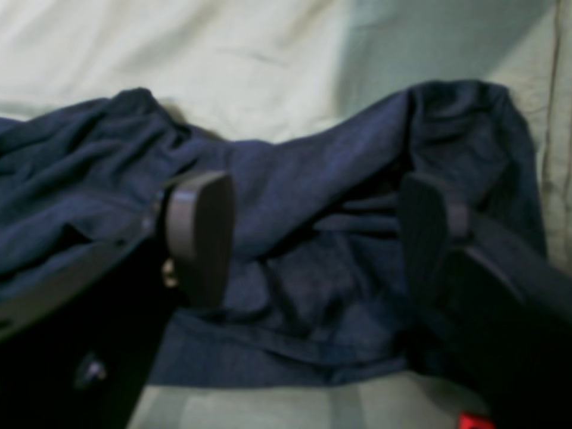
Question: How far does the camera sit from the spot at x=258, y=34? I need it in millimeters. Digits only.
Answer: 236

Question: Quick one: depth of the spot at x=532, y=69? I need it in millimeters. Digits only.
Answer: 184

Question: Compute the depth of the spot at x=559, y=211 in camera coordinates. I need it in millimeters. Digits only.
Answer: 170

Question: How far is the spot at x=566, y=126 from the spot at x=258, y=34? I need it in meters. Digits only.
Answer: 0.207

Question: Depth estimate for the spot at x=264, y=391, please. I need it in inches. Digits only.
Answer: 7.1

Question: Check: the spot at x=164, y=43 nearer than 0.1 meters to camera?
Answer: No.

